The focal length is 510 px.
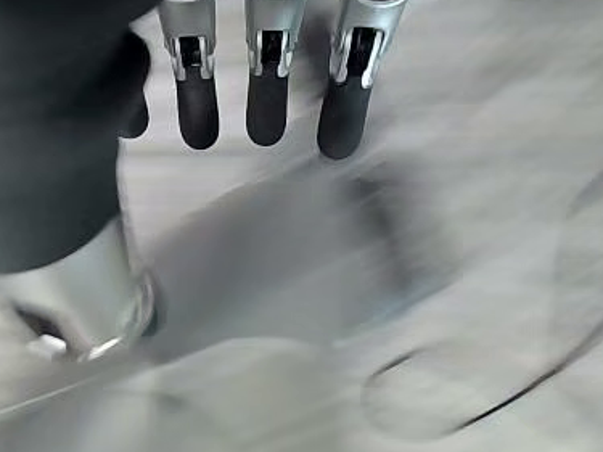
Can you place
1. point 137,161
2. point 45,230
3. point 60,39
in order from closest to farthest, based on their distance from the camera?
point 60,39 → point 45,230 → point 137,161

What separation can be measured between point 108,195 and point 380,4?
3.09 inches

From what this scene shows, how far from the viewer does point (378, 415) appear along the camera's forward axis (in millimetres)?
706

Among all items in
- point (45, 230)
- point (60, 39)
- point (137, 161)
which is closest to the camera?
point (60, 39)

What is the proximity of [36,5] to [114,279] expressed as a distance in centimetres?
7.0

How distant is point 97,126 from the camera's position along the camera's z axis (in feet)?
0.231

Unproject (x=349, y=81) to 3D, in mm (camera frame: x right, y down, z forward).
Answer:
(15, -47, 167)

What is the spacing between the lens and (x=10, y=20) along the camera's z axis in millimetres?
49

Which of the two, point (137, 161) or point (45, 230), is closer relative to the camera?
point (45, 230)

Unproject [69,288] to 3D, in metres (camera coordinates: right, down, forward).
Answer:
(-0.045, 0.012, 0.095)

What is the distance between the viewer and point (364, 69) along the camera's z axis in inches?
6.42

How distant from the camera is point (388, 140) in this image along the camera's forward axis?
57.8 cm

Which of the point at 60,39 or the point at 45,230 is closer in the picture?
the point at 60,39

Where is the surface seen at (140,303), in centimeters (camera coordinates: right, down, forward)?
(-5.3, 2.6, 16.3)

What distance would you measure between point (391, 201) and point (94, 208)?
1.739 ft

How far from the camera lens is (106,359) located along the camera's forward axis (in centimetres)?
23.8

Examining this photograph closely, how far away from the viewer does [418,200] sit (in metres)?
0.595

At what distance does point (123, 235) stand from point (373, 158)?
49.8 cm

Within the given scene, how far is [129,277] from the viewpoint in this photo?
12.5cm

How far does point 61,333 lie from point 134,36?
0.070 meters

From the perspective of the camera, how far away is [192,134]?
166 millimetres
